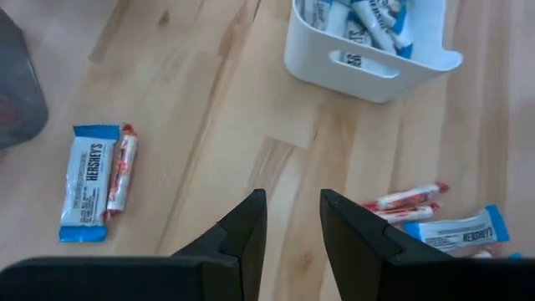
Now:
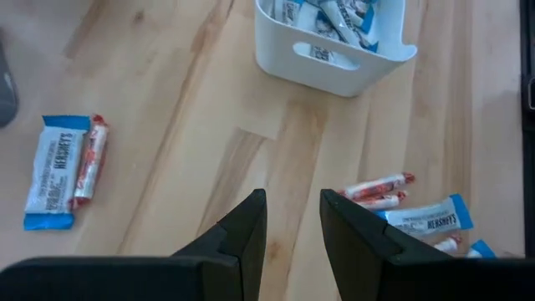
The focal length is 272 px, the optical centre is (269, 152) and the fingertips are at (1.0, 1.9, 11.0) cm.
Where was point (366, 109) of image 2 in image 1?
[398, 115]
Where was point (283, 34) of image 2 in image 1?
[321, 42]
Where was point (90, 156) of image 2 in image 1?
[121, 167]
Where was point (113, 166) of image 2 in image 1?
[144, 176]
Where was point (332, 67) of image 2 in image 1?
[367, 74]
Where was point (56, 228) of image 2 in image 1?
[90, 241]
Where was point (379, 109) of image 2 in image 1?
[412, 115]
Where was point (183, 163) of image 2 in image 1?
[213, 173]
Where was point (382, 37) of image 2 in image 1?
[417, 38]
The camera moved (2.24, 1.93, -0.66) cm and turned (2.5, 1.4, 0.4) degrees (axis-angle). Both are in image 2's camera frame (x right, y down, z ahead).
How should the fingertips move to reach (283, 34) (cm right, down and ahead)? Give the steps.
Match in image 1: (321, 42)
Lens distortion: small
Without the rotation = (321, 42) rotated by (-2.5, -1.4, -0.4) degrees = (313, 56)
Disparity in x = 313 - 283 = 30 px
Pixels from centre = 313 - 269 = 44 px
Depth = (focal length * move right - pixels from centre * move ahead) / disparity = (272 * 2.24 - 44 * (-0.66)) / 30 = (609.28 - (-29.04)) / 30 = 638.32 / 30 = 21.3 cm
Right of the camera = (x - centre x) * depth / focal length = (283 - 269) * 21.3 / 272 = 1.1 cm
Down from the camera = (y - centre y) * depth / focal length = (34 - 152) * 21.3 / 272 = -9.2 cm
From the fingertips = (right, down, depth) - fingertips = (1.1, -9.2, 21.3) - (1.0, 1.9, 11.0) = (0.1, -11.1, 10.3) cm
If I closed now, would that point be between the fingertips? no
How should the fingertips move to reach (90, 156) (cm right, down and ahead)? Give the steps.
Match in image 1: (121, 167)
Lens distortion: small
Without the rotation = (121, 167) rotated by (-2.5, -1.4, -0.4) degrees = (112, 180)
Disparity in y = 180 - 156 = 24 px
Pixels from centre = 180 - 152 = 28 px
Depth = (focal length * move down - pixels from centre * move ahead) / disparity = (272 * 1.93 - 28 * (-0.66)) / 24 = (524.96 - (-18.48)) / 24 = 543.44 / 24 = 22.6 cm
Right of the camera ~ -15.0 cm
Down from the camera ~ 0.3 cm
From the fingertips = (right, down, depth) - fingertips = (-15.0, 0.3, 22.6) - (1.0, 1.9, 11.0) = (-16.0, -1.6, 11.6) cm
If I closed now, would that point be between the fingertips? no
